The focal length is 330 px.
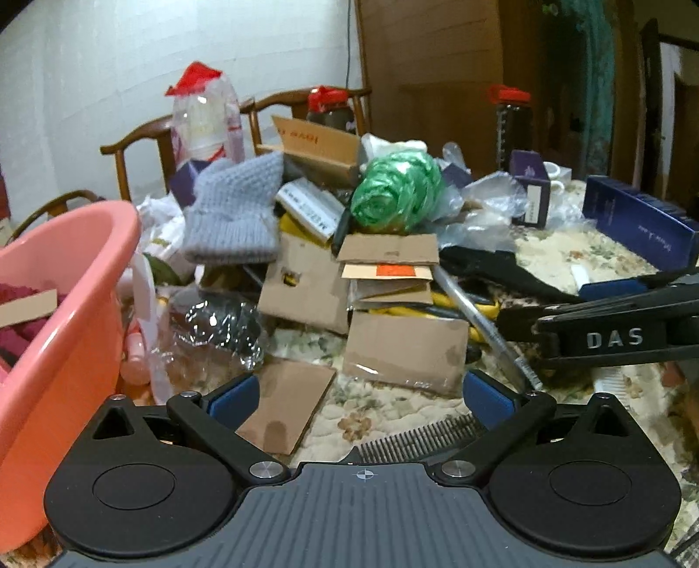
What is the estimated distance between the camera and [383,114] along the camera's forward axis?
1.187m

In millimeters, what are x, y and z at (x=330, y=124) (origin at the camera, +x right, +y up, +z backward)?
(-44, 228, -390)

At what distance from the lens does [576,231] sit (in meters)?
0.316

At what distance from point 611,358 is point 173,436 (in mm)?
162

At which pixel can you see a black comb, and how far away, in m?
[420,437], 0.147 m

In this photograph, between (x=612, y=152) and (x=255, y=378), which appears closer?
(x=255, y=378)

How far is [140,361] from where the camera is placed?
0.569 feet

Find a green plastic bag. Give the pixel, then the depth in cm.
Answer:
(393, 192), 23.6 cm

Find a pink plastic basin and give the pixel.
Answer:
[66, 315]

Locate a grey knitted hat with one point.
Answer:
(232, 214)

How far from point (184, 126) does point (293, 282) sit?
322 millimetres

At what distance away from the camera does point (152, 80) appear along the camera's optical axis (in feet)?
2.719

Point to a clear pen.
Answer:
(485,323)

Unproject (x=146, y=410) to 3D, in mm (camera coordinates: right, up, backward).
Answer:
(-64, -34, -77)

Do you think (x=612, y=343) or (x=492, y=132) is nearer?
(x=612, y=343)

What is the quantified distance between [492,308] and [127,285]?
0.296m

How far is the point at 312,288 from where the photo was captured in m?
0.211

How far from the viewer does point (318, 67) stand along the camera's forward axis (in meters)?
1.086

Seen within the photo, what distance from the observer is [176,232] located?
10.77 inches

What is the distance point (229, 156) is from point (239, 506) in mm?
415

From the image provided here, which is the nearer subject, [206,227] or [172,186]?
[206,227]

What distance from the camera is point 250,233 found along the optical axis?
0.655 feet
